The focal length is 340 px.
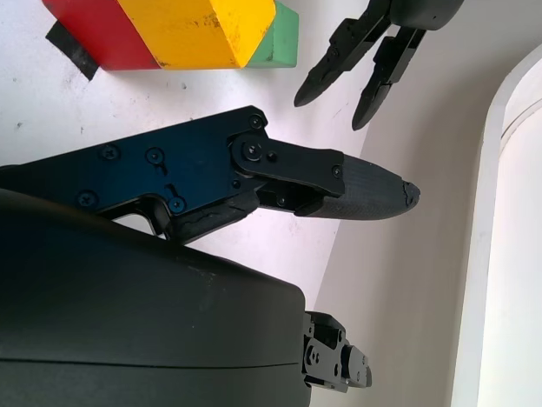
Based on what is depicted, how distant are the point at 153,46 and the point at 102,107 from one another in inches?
2.42

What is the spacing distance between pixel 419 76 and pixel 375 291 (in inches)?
28.04

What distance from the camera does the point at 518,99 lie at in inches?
32.79

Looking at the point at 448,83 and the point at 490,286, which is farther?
the point at 448,83

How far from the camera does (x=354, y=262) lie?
88.3cm

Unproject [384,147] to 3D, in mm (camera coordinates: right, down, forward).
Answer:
(338, -167, 1013)

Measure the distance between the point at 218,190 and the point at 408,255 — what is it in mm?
849

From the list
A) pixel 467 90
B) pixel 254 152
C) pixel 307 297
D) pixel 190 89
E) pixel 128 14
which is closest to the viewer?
pixel 254 152

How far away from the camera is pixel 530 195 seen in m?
0.799

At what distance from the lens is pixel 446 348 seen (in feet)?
2.361

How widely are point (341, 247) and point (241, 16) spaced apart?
814 millimetres

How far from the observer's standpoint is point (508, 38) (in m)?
1.040

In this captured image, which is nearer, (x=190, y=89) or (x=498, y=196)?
(x=190, y=89)

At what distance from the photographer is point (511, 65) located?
99.4 cm

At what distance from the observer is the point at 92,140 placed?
0.203 meters

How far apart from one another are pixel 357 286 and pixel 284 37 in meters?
0.690

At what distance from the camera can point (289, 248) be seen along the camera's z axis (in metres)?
0.500

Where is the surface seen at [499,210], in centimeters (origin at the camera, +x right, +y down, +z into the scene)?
(54.5, 1.8, 80.2)

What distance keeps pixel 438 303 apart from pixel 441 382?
0.163m

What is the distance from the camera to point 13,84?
164 mm

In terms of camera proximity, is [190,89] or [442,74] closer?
[190,89]

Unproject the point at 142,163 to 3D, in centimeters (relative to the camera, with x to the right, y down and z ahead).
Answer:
(-3.0, -0.9, 7.9)

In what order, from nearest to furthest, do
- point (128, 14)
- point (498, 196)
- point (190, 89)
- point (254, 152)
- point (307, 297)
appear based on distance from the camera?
point (254, 152)
point (128, 14)
point (190, 89)
point (307, 297)
point (498, 196)
